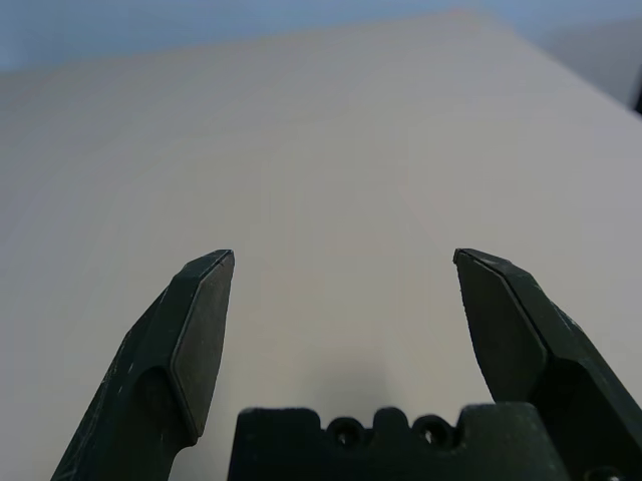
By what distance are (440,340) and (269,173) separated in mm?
226

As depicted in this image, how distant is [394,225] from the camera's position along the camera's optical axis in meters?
0.269

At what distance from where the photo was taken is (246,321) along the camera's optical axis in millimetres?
217

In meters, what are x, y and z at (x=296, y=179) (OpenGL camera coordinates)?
(-0.017, 0.051, -0.344)

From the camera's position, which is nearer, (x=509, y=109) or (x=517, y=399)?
(x=517, y=399)

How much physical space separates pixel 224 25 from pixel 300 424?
0.913 m

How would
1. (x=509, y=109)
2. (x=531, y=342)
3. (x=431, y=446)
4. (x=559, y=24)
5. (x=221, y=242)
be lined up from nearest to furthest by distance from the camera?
(x=431, y=446), (x=531, y=342), (x=221, y=242), (x=509, y=109), (x=559, y=24)

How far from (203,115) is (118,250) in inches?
11.19

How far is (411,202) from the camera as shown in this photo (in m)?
0.290

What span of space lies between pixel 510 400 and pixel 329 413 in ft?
0.302

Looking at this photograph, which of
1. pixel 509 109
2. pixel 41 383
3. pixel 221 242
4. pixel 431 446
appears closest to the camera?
pixel 431 446

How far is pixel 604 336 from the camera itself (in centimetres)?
17.9

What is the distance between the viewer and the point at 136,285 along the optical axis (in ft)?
0.847

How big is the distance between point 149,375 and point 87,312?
208 millimetres

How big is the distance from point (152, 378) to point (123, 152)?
1.480 feet

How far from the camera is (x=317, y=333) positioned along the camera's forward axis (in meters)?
0.202

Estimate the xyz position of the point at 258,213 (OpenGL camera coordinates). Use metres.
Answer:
(-0.044, 0.019, -0.307)

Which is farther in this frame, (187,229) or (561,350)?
(187,229)

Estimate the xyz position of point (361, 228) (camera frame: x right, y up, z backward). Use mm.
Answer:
(31, 7, -272)

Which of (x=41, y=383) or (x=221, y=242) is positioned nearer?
(x=41, y=383)

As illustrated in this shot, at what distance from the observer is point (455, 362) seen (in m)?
0.179

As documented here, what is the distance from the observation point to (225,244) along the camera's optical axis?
281mm

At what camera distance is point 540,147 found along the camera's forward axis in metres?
0.329
